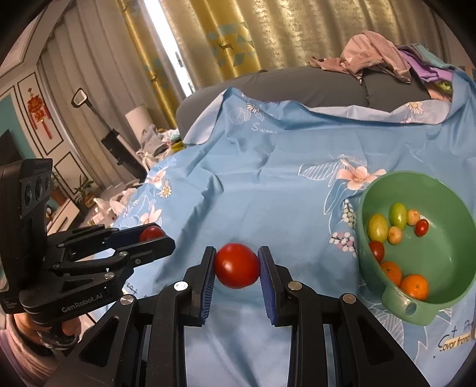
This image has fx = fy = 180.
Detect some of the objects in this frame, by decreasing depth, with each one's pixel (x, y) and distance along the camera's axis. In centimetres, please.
- green potted plant: [83, 195], 167.6 cm
- white plastic bag: [117, 203], 67.4 cm
- gray sofa: [312, 87], 47.3 cm
- blue floral cloth: [290, 178], 35.2 cm
- green tomato: [377, 229], 19.5 cm

